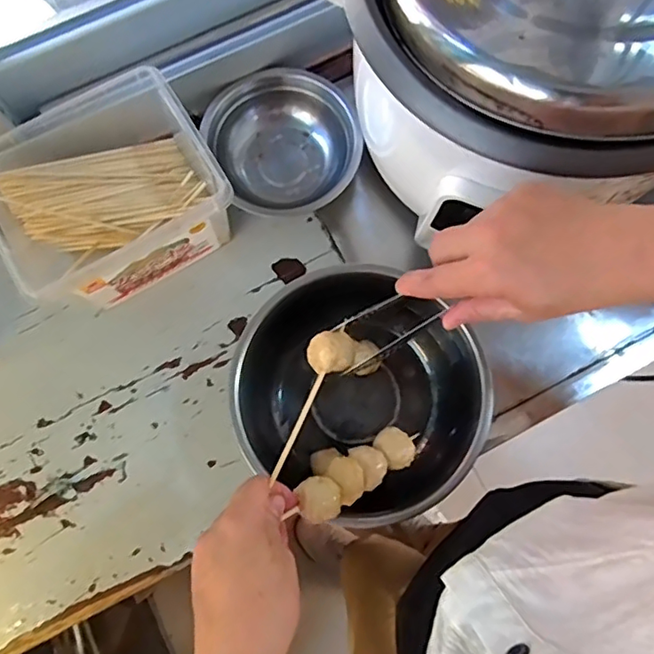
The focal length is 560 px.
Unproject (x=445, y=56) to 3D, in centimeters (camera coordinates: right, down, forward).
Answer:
(7.5, -17.2, 35.7)

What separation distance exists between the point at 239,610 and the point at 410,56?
0.364 metres

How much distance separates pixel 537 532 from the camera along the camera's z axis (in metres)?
0.338

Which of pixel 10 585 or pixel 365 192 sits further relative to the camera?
pixel 365 192

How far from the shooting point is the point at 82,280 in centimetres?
48.5

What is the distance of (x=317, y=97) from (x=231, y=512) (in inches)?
17.14

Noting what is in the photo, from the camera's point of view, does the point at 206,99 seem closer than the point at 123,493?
No

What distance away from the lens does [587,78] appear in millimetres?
339

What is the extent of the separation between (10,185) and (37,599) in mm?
392

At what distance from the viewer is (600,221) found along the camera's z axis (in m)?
0.320

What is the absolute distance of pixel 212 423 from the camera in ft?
1.851

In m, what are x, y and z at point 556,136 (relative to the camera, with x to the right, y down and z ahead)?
(0.144, -0.119, 0.352)

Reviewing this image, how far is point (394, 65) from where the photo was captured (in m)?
0.376

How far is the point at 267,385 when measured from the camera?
1.769ft

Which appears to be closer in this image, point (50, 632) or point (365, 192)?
point (50, 632)

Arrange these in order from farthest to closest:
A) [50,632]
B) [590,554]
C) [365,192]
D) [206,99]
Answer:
[365,192]
[206,99]
[50,632]
[590,554]

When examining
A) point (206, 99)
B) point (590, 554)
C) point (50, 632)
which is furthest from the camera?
point (206, 99)

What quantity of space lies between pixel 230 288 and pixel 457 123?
1.009ft

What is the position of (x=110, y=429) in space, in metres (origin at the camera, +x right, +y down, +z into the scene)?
(-0.217, 0.103, 0.564)

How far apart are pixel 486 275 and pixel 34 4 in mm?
1973

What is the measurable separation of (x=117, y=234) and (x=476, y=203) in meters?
0.345

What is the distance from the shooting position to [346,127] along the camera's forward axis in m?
0.607

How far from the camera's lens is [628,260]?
31.1 centimetres
